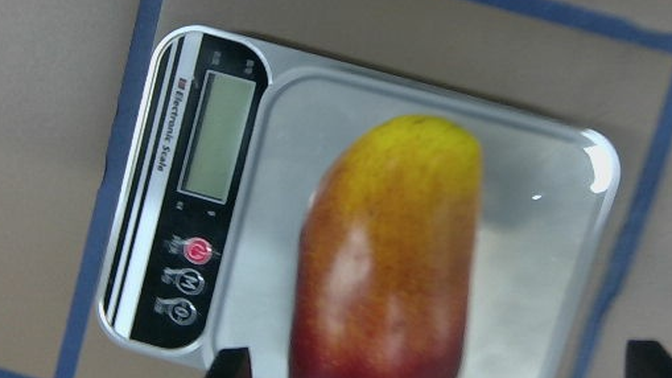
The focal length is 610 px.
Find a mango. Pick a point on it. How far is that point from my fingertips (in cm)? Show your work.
Where the fingertips would meet: pixel (433, 358), depth ≈ 16.0 cm
Mango: pixel (390, 225), depth ≈ 19.7 cm
Forward = object depth − fingertip depth = 19.7 − 16.0 = 3.7 cm
Right of the fingertips ≈ -1.1 cm
Down from the fingertips ≈ -3.0 cm
Straight-line distance = √(forward² + right² + down²) = √(3.7² + (-1.1)² + (-3.0)²) = 4.9 cm
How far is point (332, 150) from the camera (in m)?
0.248
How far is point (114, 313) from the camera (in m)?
0.271
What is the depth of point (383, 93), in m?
0.245
